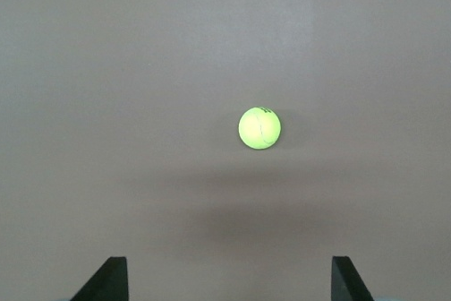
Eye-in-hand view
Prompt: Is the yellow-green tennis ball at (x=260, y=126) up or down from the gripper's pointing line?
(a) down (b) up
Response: b

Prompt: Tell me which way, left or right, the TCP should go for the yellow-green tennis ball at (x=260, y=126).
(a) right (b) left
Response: a

